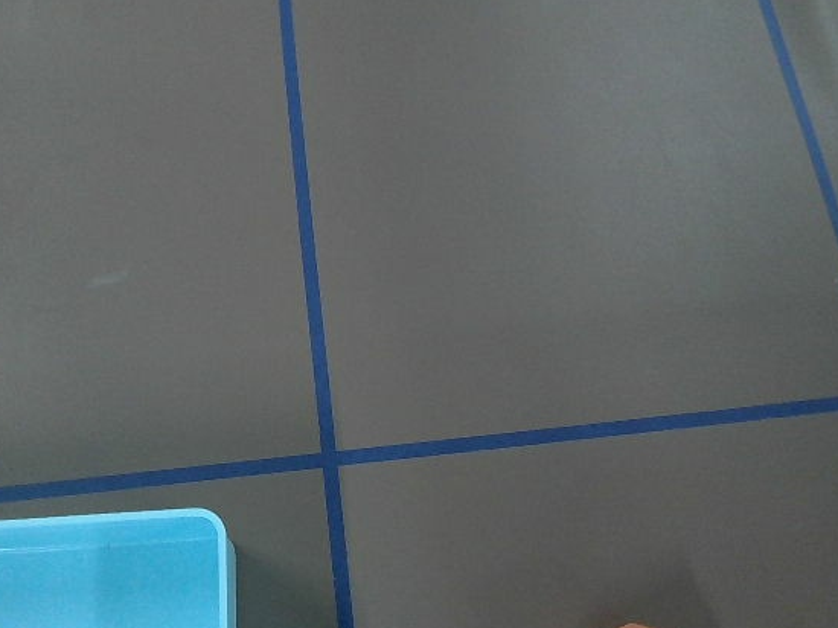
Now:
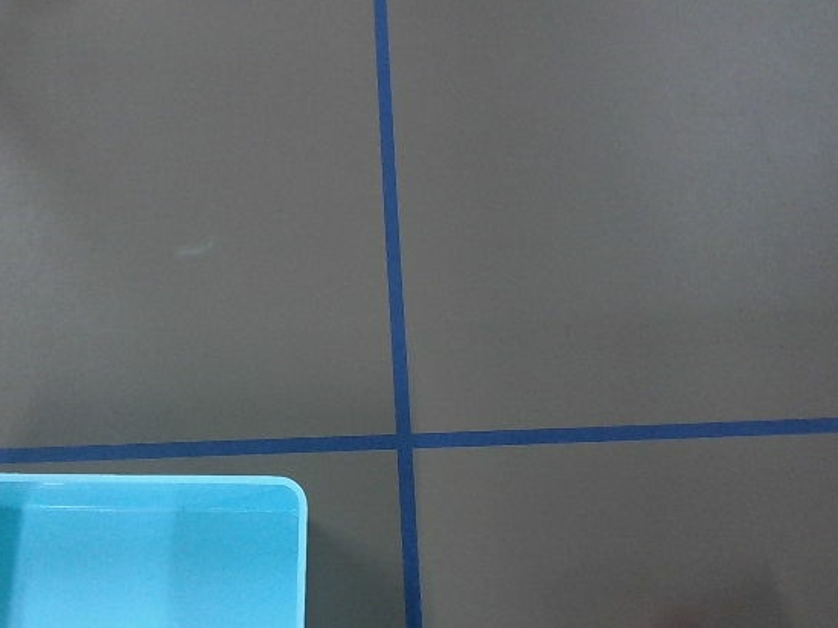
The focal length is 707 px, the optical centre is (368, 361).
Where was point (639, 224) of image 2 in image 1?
[547, 232]
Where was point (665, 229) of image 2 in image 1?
[572, 235]
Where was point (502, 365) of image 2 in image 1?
[421, 377]
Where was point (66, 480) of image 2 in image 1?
out of view
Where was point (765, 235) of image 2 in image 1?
[667, 236]
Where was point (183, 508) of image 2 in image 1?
[108, 542]
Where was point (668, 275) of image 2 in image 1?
[577, 280]
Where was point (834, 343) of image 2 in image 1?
[736, 337]
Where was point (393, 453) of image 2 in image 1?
[319, 472]
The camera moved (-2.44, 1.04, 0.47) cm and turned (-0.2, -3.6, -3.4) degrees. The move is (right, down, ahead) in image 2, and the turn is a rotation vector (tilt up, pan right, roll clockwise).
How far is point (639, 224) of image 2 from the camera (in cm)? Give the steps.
Same point in image 1: (547, 232)
Lens distortion: small
Without the rotation = (547, 232) rotated by (0.2, 3.6, 3.4) degrees = (603, 239)
Disparity in x = 603 - 639 = -36 px
Pixels from centre = 603 - 368 = 235 px
Depth = (focal length × move right - pixels from centre × move ahead) / disparity = (707 × (-2.44) - 235 × 0.47) / (-36) = (-1725.08 - 110.45) / (-36) = -1835.53 / (-36) = 51.0 cm
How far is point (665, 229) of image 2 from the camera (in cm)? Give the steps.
Same point in image 1: (572, 235)
Lens distortion: small
Without the rotation = (572, 235) rotated by (0.2, 3.6, 3.4) degrees = (629, 244)
Disparity in x = 629 - 665 = -36 px
Pixels from centre = 629 - 368 = 261 px
Depth = (focal length × move right - pixels from centre × move ahead) / disparity = (707 × (-2.44) - 261 × 0.47) / (-36) = (-1725.08 - 122.67) / (-36) = -1847.75 / (-36) = 51.3 cm
